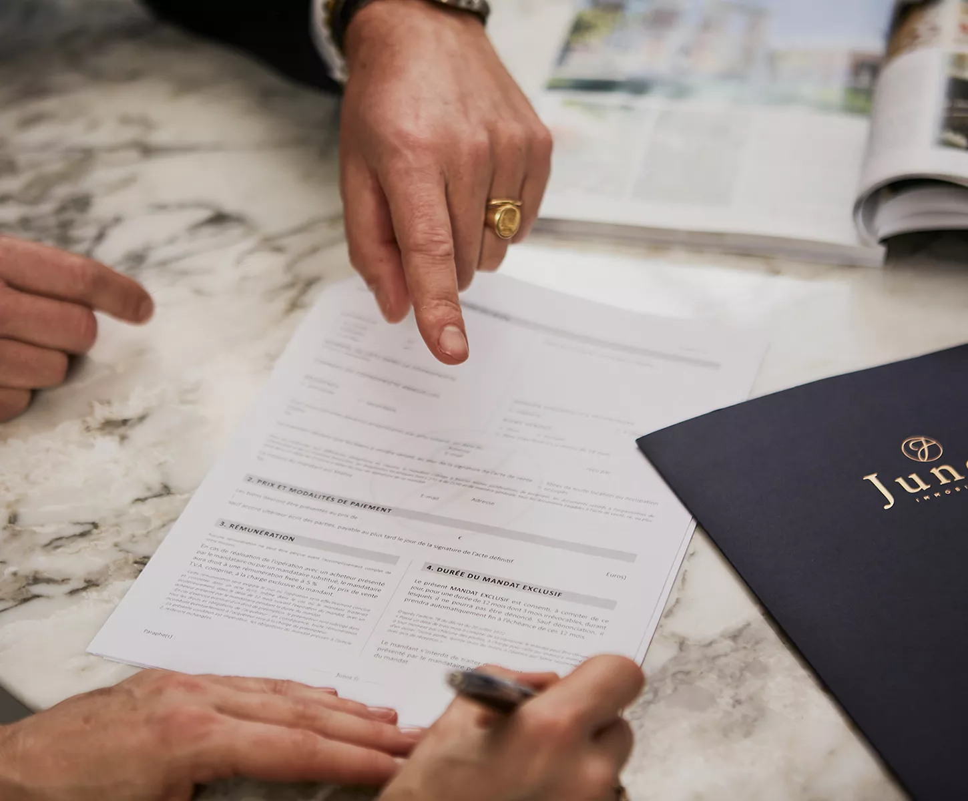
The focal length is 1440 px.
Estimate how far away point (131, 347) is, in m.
0.88
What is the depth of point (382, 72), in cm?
86.8
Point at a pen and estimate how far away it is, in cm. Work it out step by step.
Pixel: (490, 690)
Edge pixels: (447, 678), (533, 697)
Size in pixels = √((533 - 447)² + (697 - 678)²) = 88 px
Actual size ≈ 3.6 cm
Distance from the camera = focal length × actual size / size in pixels = 1440 × 3.6 / 88 = 58.9 cm
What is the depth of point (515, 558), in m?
0.73
